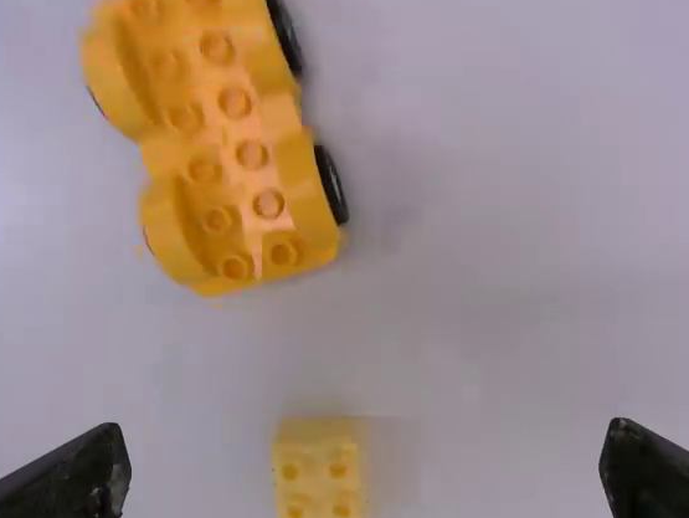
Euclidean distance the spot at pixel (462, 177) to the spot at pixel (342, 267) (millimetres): 51
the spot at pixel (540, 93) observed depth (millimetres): 155
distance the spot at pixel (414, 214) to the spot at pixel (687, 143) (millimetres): 92
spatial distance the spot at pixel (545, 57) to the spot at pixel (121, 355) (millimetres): 181
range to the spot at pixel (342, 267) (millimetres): 171
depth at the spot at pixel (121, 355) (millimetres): 184
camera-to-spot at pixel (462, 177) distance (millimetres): 162
